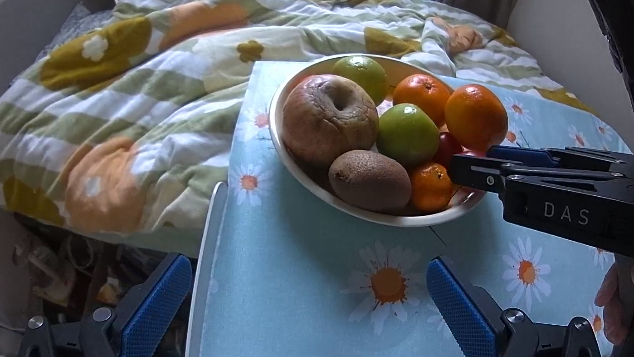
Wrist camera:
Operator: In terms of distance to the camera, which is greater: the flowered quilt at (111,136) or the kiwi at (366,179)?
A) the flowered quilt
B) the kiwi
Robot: A)
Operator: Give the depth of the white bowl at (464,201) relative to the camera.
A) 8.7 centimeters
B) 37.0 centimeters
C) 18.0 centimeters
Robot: C)
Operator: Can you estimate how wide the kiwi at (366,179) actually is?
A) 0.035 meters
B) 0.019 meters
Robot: A)
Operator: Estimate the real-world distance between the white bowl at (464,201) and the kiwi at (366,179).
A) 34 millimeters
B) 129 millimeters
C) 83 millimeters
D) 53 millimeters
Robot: C)
